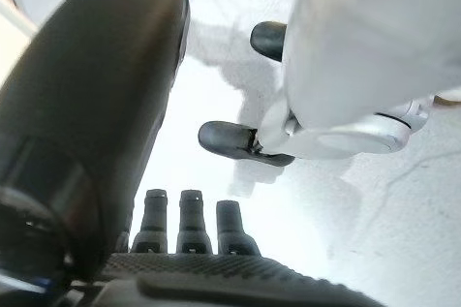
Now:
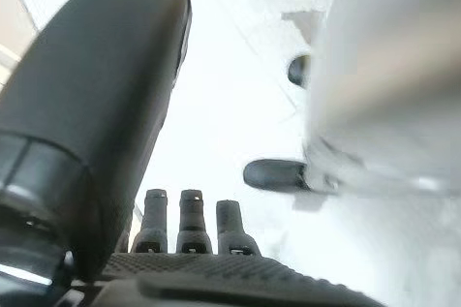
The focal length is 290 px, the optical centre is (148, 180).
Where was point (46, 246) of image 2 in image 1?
on the gripper
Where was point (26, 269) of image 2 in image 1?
moved
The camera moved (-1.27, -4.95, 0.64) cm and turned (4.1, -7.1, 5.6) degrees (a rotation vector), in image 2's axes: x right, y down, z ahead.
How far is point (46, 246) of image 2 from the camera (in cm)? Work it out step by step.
Same point in image 1: it moves with the camera, so can't triangulate
Estimated depth ≈ 5.0 cm
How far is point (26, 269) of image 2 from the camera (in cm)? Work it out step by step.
Same point in image 1: it moved, so can't triangulate
Estimated depth ≈ 5.0 cm
